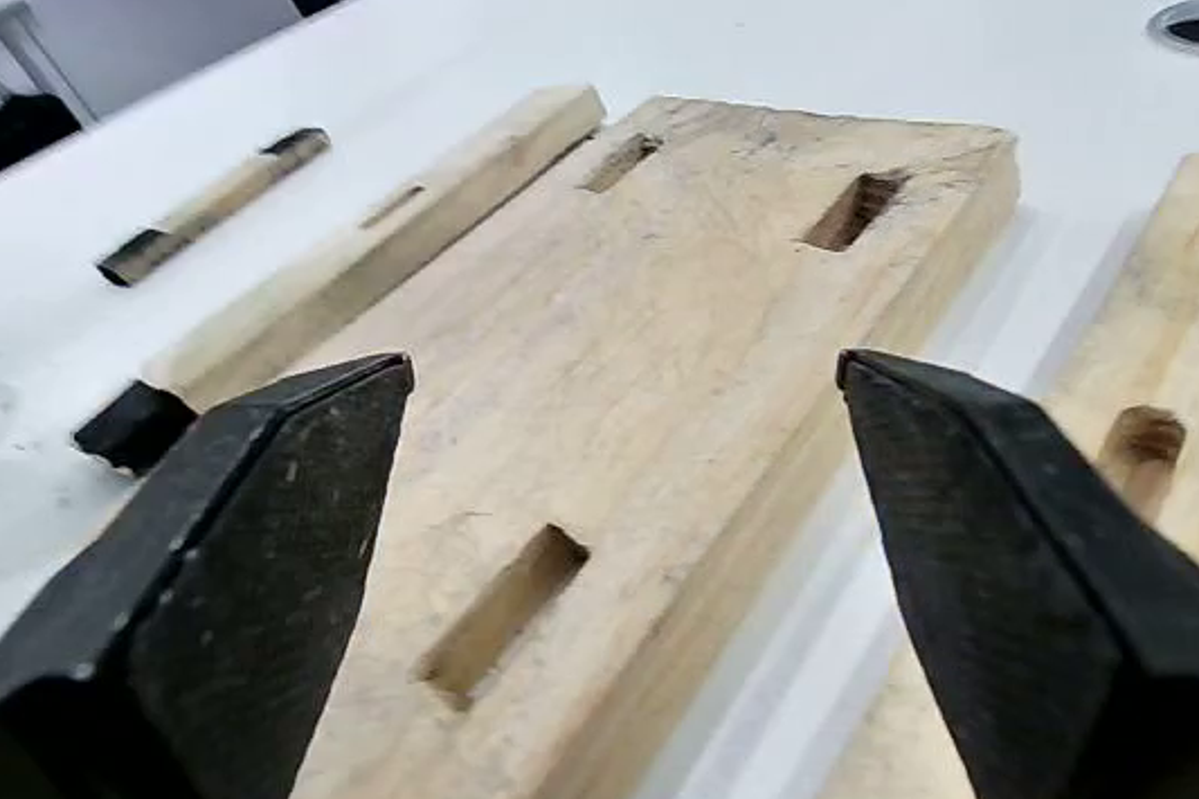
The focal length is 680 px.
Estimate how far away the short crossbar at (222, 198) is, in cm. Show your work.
Physical size: about 13.7 cm
Opposite edges: (109, 278), (321, 129)
Size in pixels = sqrt((321 - 109)^2 + (278 - 129)^2) = 259 px
Depth = focal length * physical size / size in pixels = 680 * 13.7 / 259 = 36.0 cm
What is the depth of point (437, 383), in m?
0.185
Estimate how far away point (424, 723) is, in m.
0.118
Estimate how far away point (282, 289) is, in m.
0.245
